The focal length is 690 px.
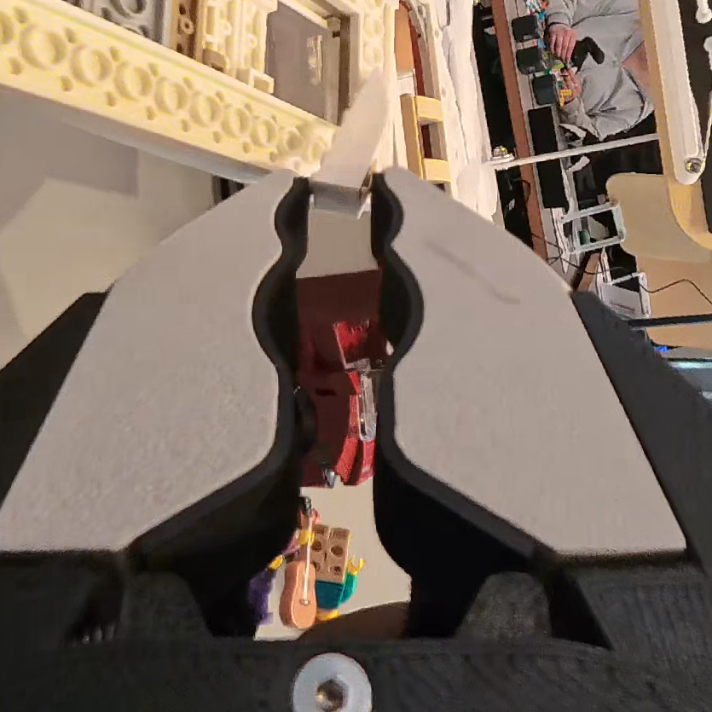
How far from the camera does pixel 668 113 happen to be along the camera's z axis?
0.485 meters

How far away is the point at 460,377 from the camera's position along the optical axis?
8.4 centimetres

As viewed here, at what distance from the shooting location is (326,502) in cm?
30.2

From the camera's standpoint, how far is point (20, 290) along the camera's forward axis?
0.541ft

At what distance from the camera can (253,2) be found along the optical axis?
0.137 metres

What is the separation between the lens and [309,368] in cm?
24.1

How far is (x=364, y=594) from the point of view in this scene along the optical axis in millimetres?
330

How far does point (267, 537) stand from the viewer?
0.079 metres
